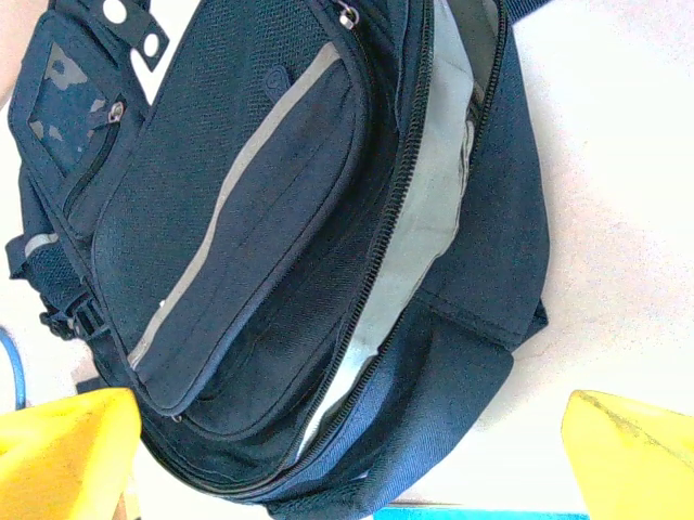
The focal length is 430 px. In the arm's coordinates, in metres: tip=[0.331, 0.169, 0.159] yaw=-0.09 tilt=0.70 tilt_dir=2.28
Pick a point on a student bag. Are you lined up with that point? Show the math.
Student bag: pixel (272, 217)
Going straight down, the gripper lands at: (475, 338)
Gap right in the image: about -0.082 m
Gap up in the image: about 0.053 m
Image right, in the arm's axes = (cos(yaw), sin(yaw)) = (cos(-0.09), sin(-0.09)) = (0.996, -0.090)
Image up, in the arm's axes = (-sin(yaw), cos(yaw)) = (0.090, 0.996)
Move = gap right * image right + gap up * image up = -0.082 * (0.996, -0.090) + 0.053 * (0.090, 0.996) = (-0.077, 0.060) m
Goal = tip + move = (0.331, 0.169) + (-0.077, 0.060) = (0.254, 0.229) m
Length of the move = sqrt((-0.077)^2 + 0.060^2) = 0.098 m
Lined up (within 0.02 m)? 0.098 >= 0.02, so no
